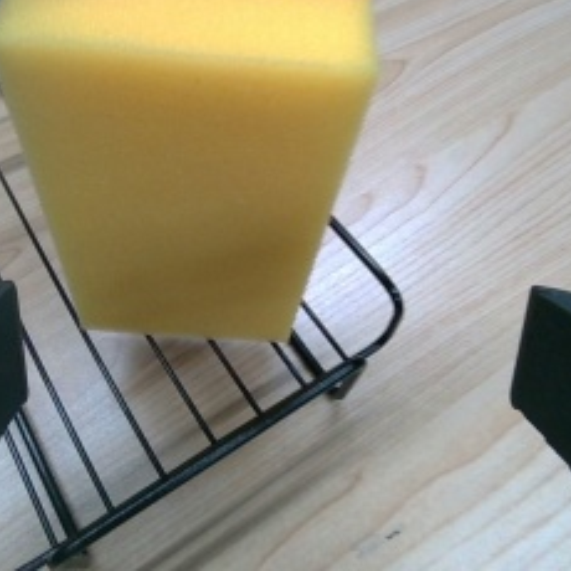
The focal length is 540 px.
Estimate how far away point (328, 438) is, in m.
0.199
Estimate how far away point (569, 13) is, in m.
0.323
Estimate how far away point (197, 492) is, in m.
0.190
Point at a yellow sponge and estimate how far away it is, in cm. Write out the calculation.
Location: (182, 147)
Edge pixels: (28, 158), (348, 158)
Apparent span = 348 − 28 = 320 px
True span ≈ 6.5 cm
Depth = focal length × true span ÷ apparent span = 540 × 6.5 ÷ 320 = 11.0 cm
